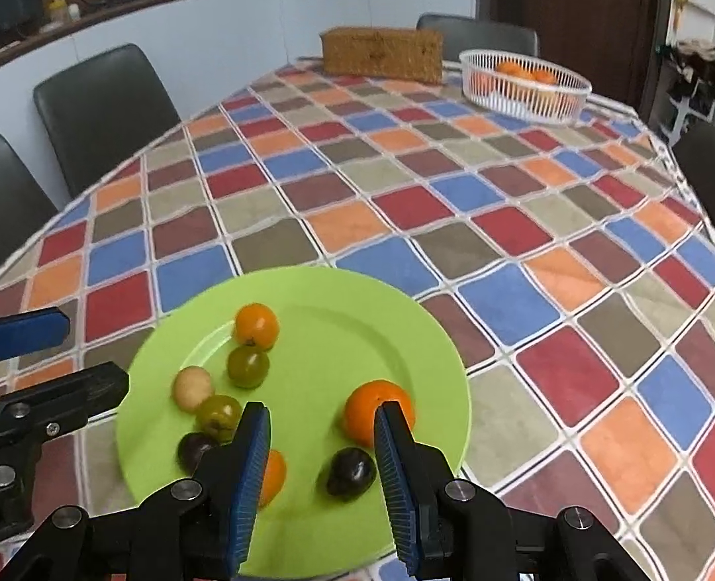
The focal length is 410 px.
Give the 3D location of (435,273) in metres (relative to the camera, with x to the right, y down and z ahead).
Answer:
(0.065, -0.014, 0.337)

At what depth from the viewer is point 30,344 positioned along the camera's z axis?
134 mm

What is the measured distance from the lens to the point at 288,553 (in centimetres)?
16.8

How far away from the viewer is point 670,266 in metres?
0.353

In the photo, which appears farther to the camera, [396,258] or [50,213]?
[50,213]

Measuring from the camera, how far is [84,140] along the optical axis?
30.83 inches

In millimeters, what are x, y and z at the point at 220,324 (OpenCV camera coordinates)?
(-98, 24, 280)

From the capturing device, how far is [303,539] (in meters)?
0.176

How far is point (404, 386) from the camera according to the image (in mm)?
250

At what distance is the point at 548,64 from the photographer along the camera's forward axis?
700mm

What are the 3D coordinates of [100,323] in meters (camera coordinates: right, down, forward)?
(-0.218, 0.027, 0.297)

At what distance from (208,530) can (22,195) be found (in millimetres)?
873

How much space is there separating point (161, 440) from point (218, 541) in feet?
0.597

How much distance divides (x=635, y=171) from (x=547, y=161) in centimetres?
17.3

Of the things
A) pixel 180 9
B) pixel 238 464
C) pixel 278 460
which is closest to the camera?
pixel 238 464

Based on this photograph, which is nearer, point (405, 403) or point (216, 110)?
point (405, 403)

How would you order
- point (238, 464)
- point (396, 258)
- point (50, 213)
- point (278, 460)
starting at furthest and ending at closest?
point (50, 213)
point (396, 258)
point (278, 460)
point (238, 464)

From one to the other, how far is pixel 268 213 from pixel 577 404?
0.329 metres

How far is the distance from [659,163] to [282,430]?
0.731 metres

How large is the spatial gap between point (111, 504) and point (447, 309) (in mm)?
273

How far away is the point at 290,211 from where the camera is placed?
406 millimetres

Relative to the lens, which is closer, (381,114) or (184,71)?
(381,114)

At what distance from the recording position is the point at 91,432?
224mm
